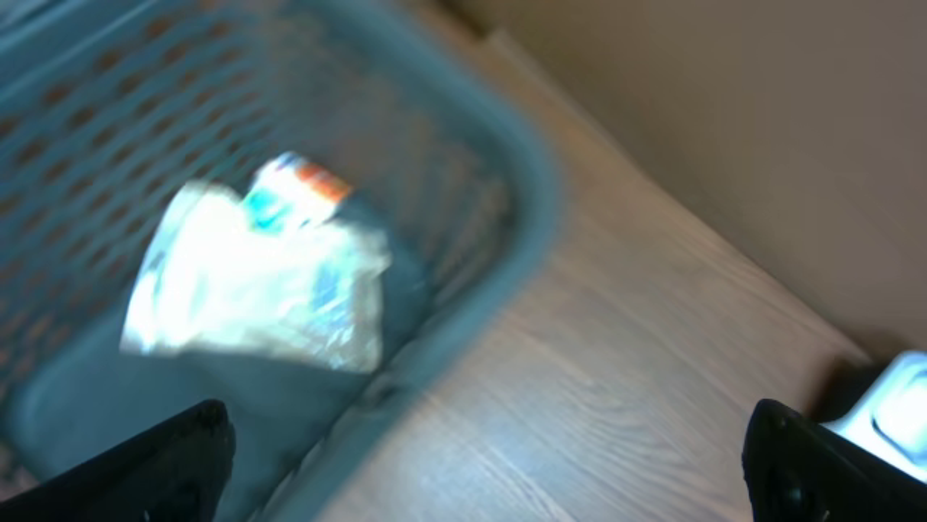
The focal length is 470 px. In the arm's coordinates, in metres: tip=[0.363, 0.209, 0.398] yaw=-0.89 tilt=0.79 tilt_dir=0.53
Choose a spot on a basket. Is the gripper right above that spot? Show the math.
Basket: pixel (162, 92)
Spot straight below the gripper: (399, 420)
Error right in the image ≈ -0.189 m
Error up in the image ≈ 0.223 m
Image right, in the arm's axes = (cos(yaw), sin(yaw)) = (cos(-0.89), sin(-0.89)) = (0.629, -0.777)
Image up, in the arm's axes = (-sin(yaw), cos(yaw)) = (0.777, 0.629)
Move = error right * image right + error up * image up = -0.189 * (0.629, -0.777) + 0.223 * (0.777, 0.629) = (0.054, 0.287) m
Goal = tip + move = (0.363, 0.209) + (0.054, 0.287) = (0.417, 0.496) m
Distance to move = sqrt(0.054^2 + 0.287^2) = 0.292 m
Lined up (within 0.02 m)? 0.292 >= 0.02, so no
